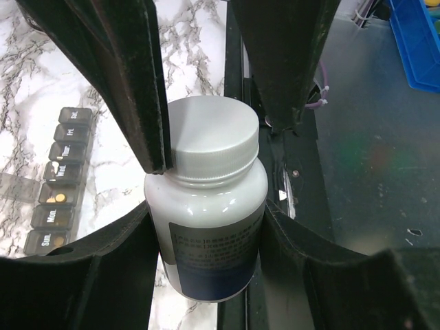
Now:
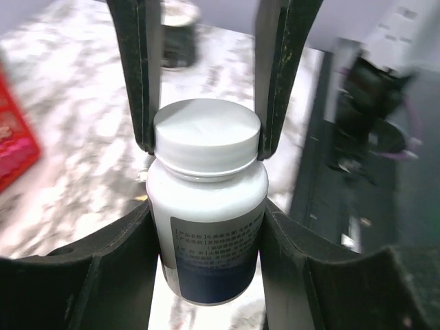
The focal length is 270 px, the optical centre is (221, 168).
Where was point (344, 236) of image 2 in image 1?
[280, 192]
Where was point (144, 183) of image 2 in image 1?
[50, 182]
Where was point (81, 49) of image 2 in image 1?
out of view
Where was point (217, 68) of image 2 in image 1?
hidden
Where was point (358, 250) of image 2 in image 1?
[293, 202]
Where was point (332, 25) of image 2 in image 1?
out of view
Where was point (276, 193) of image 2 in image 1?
hidden
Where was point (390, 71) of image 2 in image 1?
hidden
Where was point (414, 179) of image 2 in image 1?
[330, 124]
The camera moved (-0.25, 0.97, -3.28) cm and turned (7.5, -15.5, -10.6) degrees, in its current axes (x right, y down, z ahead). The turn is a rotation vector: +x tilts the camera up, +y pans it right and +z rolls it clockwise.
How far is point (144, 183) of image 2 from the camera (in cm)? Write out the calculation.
Match in image 1: (50, 182)
Lens distortion: small
Corrected for the turn = (50, 182) rotated by (-7.5, 15.5, 10.6) degrees = (135, 192)
Parallax in x = 135 - 144 = -9 px, too small to triangulate
Depth: about 39.4 cm
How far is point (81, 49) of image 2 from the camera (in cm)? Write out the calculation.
Match in image 1: out of view, so can't triangulate
Depth: about 59.6 cm
